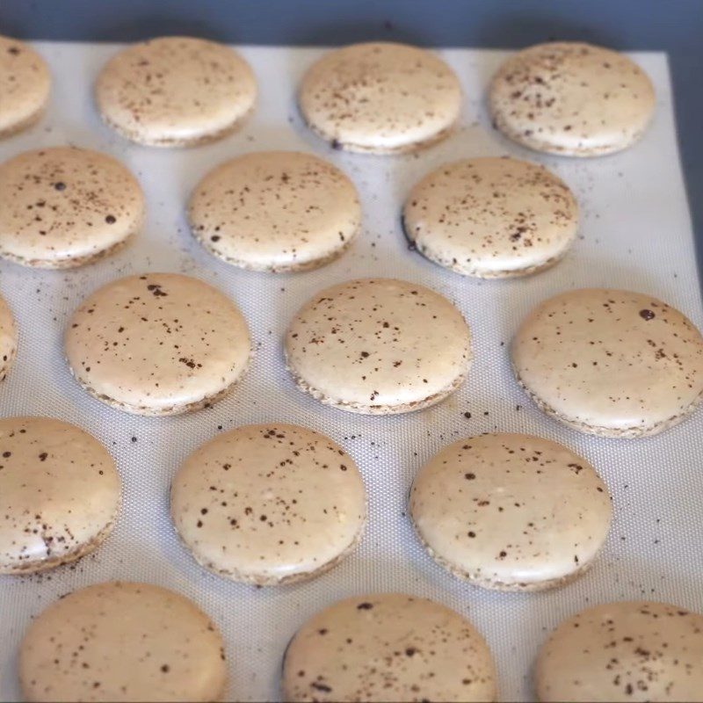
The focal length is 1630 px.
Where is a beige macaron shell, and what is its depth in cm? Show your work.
Pixel: (510, 511)
Opposite edges: (411, 497), (608, 524)
Size in pixels = sqrt((608 - 411)**2 + (524 - 497)**2) = 199 px
True size ~ 4.1 cm
Distance = focal length * true size / size in pixels = 1630 * 4.1 / 199 = 33.6 cm
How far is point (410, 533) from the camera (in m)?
0.340
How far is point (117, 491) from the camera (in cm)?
34.0
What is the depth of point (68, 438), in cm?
34.3
